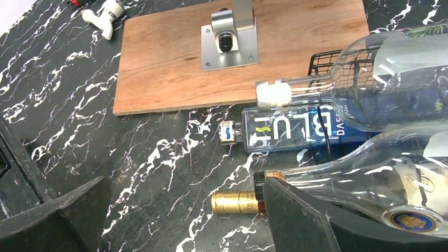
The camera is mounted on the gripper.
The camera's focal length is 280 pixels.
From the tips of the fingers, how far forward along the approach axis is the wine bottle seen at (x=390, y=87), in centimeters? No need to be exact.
Around 11 centimeters forward.
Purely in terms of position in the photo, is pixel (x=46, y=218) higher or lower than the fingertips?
In the photo, pixel (x=46, y=218) appears lower than the fingertips.
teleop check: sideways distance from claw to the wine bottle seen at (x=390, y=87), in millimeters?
My estimate is 174 millimeters right.
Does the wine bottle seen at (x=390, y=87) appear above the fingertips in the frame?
Yes.
